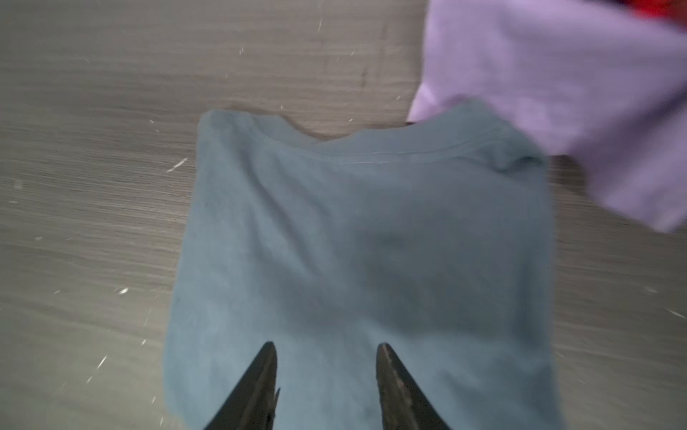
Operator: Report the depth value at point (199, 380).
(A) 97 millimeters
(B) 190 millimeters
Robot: (B) 190 millimeters
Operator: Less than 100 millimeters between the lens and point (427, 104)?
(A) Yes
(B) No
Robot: (B) No
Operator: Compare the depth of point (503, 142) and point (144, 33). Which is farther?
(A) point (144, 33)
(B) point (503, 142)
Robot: (A) point (144, 33)
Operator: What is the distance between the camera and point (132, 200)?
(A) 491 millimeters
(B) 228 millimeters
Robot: (B) 228 millimeters
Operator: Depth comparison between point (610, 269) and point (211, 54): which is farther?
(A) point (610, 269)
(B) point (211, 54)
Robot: (B) point (211, 54)
